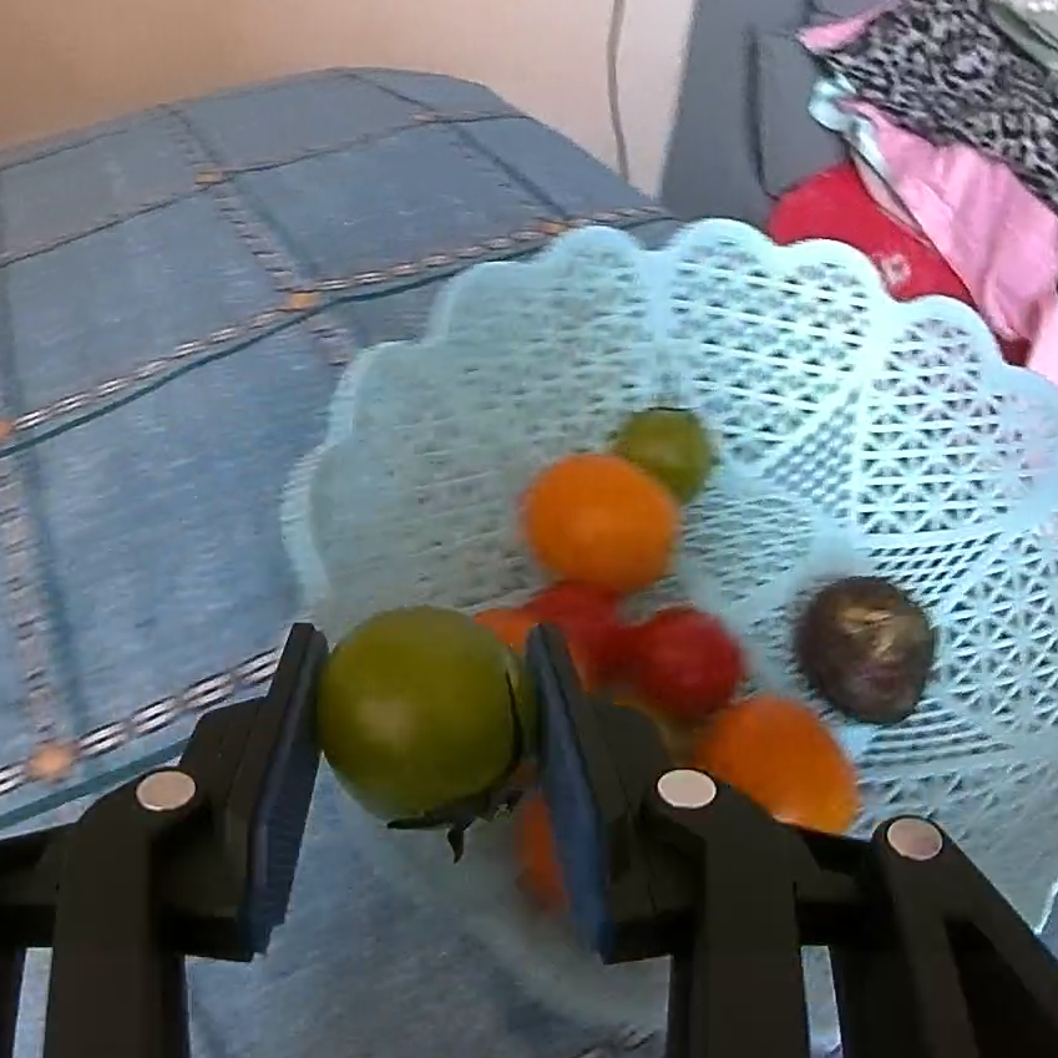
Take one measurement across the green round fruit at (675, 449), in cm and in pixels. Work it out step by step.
Actual size ≈ 2.8 cm
Endpoints: (631, 416), (709, 475)
Size in the image = sqrt((709 - 631)^2 + (475 - 416)^2) = 98 px
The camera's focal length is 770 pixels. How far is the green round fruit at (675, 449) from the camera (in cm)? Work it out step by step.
Depth = focal length * actual size / size in the image = 770 * 2.8 / 98 = 22.0 cm
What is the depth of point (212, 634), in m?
0.201
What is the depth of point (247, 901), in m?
0.065
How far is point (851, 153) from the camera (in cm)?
118.2
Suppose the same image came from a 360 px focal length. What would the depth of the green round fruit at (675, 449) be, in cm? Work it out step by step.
Depth = focal length * actual size / size in the image = 360 * 2.8 / 98 = 10.3 cm
